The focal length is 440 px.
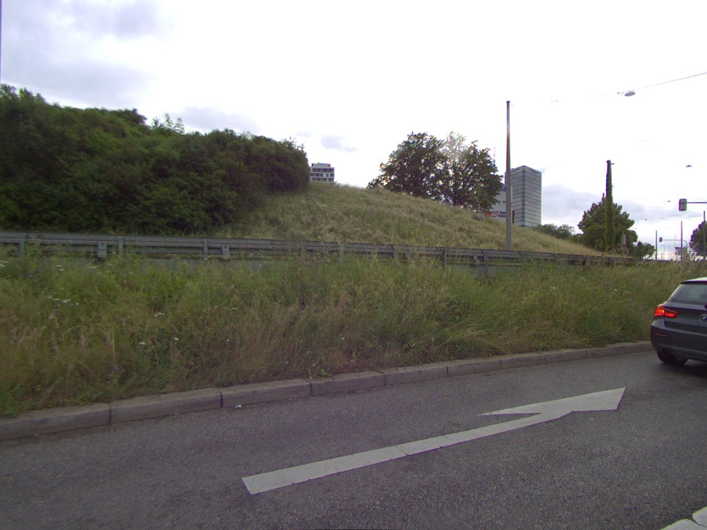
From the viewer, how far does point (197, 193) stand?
23.1 metres

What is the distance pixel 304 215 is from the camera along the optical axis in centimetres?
2790

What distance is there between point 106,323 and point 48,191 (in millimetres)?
18388

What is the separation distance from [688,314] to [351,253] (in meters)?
5.29

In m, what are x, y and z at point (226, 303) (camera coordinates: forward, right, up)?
(6.26, -1.82, -0.54)

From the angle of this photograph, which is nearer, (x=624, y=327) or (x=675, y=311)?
(x=675, y=311)

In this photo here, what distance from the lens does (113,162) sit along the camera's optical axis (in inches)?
831

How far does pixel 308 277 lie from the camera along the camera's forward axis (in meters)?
6.66

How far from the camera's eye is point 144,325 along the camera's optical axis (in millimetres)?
5401

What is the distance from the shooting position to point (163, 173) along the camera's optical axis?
24.0 meters

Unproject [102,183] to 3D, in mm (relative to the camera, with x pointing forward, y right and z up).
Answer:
(19892, -11461, 3582)

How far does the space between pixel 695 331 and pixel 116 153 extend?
23105 mm

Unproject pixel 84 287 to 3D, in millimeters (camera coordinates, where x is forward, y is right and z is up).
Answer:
(5817, -3602, -292)

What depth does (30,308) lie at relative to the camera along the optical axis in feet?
15.9

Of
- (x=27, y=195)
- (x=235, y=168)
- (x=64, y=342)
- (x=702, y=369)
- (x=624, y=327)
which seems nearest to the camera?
(x=64, y=342)

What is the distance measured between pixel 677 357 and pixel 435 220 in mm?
30065

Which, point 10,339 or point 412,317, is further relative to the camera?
point 412,317

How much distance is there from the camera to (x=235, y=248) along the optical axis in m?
8.19

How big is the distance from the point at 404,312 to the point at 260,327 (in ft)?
7.81

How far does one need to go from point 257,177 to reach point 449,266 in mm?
25593

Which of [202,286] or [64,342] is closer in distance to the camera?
[64,342]

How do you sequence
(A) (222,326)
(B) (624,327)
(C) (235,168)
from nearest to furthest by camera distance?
1. (A) (222,326)
2. (B) (624,327)
3. (C) (235,168)

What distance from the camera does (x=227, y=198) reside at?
2398cm
